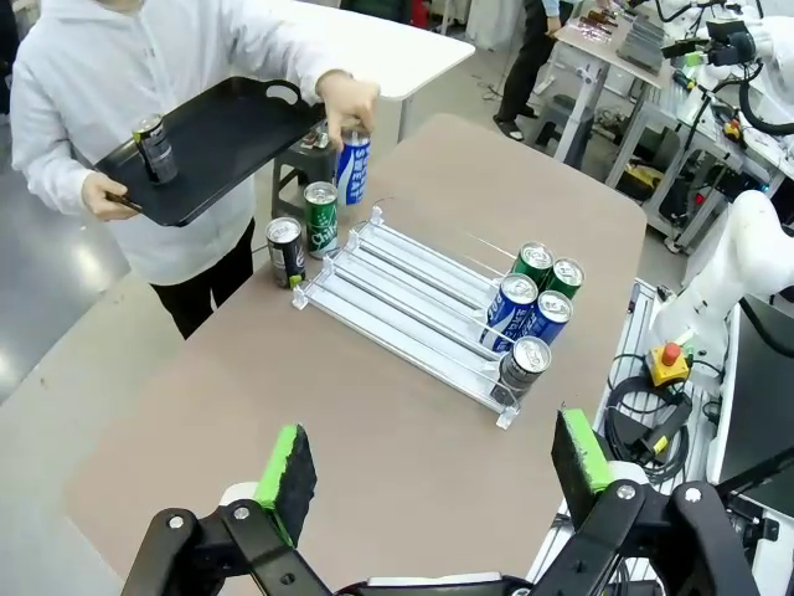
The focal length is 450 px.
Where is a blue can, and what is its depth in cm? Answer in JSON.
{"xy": [511, 307], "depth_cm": 58.5}
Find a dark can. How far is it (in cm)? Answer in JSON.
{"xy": [527, 359], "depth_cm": 54.7}
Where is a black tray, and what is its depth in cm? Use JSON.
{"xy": [241, 123], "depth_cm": 74.2}
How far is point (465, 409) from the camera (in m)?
0.634
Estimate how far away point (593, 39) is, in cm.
185.9
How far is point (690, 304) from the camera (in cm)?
82.6
